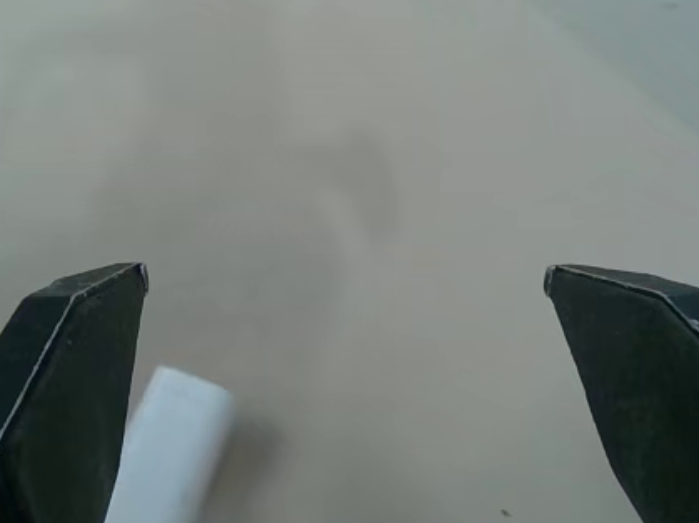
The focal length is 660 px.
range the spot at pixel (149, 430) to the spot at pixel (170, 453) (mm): 8
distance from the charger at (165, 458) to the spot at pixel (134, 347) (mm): 66
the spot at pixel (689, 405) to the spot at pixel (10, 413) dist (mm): 70
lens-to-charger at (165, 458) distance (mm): 155
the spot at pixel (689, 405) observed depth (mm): 75
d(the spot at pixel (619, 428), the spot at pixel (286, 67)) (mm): 222
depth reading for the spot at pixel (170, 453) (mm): 156
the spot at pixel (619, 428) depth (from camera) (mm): 89
